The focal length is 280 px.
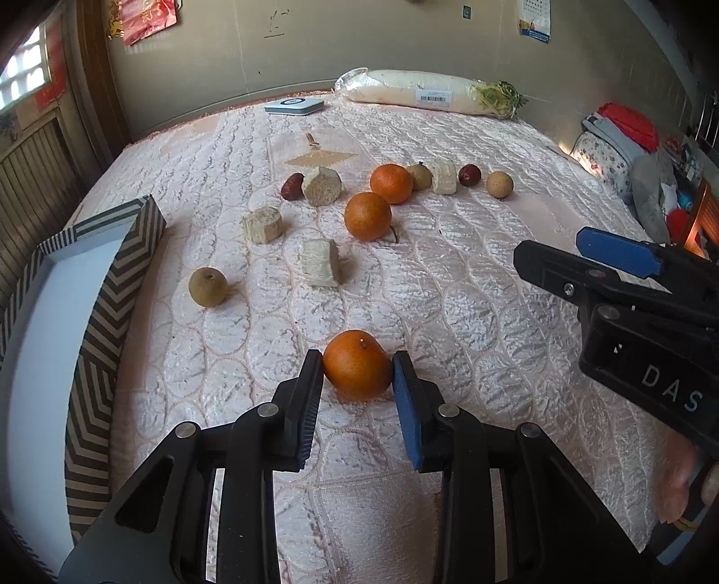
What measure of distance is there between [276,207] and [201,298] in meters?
0.11

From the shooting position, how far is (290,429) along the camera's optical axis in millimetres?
72

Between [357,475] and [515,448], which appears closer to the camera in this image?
[515,448]

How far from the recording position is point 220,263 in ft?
0.58

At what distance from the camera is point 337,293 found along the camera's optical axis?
162mm

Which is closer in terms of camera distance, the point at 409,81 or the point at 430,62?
the point at 409,81

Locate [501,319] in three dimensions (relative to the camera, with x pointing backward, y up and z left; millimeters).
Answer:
(-150, -15, -88)

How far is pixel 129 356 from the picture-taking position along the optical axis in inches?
5.18

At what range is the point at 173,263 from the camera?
177 mm

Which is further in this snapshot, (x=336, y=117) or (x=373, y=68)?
(x=373, y=68)

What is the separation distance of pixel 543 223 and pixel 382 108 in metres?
0.31

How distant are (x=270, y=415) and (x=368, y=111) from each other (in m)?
0.43

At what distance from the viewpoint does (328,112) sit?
370 millimetres

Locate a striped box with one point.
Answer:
(112,287)

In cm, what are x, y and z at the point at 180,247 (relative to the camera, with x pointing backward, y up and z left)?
(-18.7, 3.7, 13.9)

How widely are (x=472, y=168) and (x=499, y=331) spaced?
0.17 m

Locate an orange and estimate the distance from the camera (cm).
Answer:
[357,370], 10.5 cm

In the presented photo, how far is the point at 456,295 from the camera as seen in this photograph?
0.524 ft

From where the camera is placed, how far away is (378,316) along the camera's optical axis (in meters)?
0.15
